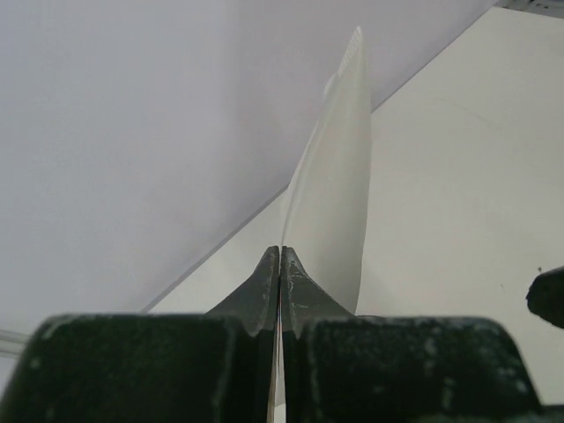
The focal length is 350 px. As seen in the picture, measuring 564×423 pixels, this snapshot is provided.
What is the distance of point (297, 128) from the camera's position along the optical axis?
0.63 m

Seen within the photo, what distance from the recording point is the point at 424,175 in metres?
0.55

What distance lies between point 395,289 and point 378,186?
7.31 inches

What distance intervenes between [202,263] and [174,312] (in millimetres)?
111

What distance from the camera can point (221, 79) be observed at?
51.0cm

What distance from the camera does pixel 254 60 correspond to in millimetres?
514

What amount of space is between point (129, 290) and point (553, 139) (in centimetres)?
77.0

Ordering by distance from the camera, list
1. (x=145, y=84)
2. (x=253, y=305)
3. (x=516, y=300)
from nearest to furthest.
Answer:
(x=253, y=305) → (x=516, y=300) → (x=145, y=84)

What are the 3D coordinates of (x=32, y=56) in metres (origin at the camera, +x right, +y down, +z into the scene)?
(-0.294, -0.189, 0.396)

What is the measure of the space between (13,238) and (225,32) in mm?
445

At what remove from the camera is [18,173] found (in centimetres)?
46.5

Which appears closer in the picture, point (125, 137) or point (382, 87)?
point (125, 137)

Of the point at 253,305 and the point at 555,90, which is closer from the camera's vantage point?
the point at 253,305

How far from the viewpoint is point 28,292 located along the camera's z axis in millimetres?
587

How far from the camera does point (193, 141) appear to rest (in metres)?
0.55

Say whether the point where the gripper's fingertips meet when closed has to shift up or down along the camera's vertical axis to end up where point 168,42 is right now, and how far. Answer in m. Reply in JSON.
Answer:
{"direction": "up", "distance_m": 0.251}

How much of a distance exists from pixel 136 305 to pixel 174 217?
9.36 inches

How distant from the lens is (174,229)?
644 millimetres

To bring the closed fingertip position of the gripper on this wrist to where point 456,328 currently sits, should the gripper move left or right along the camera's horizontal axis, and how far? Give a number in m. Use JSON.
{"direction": "right", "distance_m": 0.019}

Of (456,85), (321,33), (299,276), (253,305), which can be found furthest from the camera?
(456,85)

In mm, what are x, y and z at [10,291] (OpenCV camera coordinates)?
(-461, 125, 571)

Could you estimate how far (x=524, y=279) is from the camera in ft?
1.33

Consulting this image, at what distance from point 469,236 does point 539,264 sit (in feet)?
0.28

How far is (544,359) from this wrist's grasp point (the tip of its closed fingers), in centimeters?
38.0

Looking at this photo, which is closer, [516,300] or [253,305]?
[253,305]

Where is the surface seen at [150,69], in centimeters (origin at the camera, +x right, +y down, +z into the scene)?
(-18.0, -20.1, 45.9)

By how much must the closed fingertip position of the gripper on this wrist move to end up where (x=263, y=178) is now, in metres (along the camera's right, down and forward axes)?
(-0.034, -0.093, 0.516)
